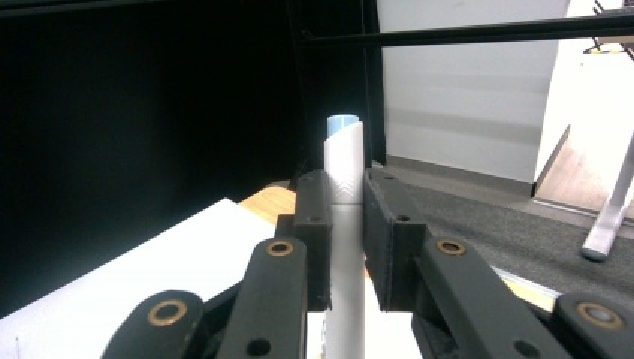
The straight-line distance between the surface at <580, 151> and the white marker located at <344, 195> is 215.4 cm.
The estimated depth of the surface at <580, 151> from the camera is 172.2 cm.
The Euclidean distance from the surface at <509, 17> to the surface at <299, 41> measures 78.8 cm.
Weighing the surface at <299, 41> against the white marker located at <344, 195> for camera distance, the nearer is the white marker located at <344, 195>.
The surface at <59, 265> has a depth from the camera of 79.3 cm.
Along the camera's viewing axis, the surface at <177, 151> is 98.9 cm out.
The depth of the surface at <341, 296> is 10.0 cm.
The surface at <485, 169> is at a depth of 155.9 cm.
